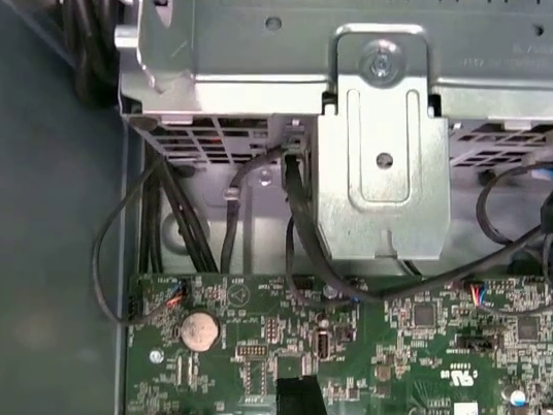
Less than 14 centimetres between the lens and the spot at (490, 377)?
no

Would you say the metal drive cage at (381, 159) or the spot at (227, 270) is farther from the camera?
the spot at (227, 270)

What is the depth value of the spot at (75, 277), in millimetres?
169 millimetres

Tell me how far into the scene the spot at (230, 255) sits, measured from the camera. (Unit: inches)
9.4 inches

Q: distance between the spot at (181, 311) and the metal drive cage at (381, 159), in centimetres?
13.6 centimetres

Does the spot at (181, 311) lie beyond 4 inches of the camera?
yes

